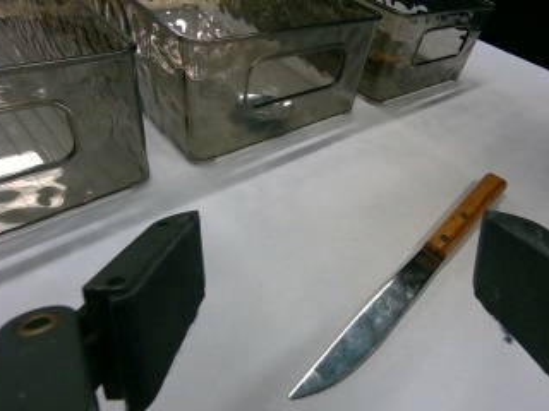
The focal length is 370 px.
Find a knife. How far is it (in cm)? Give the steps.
Pixel: (402, 290)
Edge pixels: (388, 280), (412, 302)
Size in pixels = sqrt((412 - 388)**2 + (302 - 280)**2) = 33 px
True size ~ 1.5 cm
Distance = focal length * true size / size in pixels = 370 * 1.5 / 33 = 16.8 cm
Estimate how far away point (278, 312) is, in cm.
16.6
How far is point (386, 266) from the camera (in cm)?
19.6
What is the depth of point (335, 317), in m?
0.169
